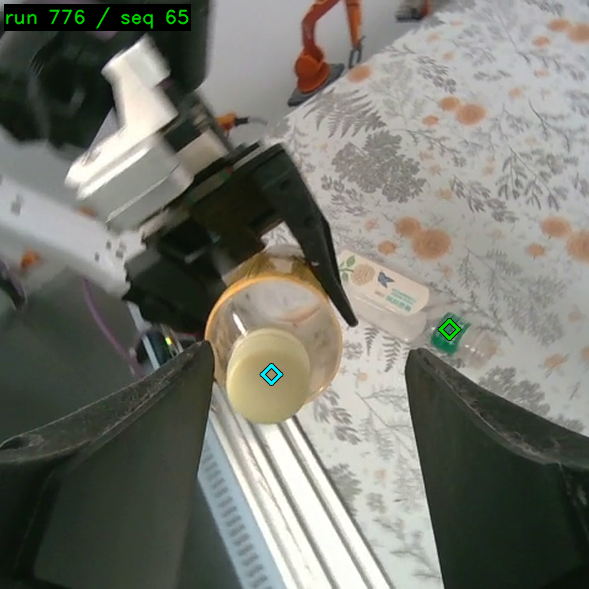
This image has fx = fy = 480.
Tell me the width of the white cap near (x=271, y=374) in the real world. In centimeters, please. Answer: 3.0 centimeters
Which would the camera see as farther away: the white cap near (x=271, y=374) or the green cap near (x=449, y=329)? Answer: the green cap
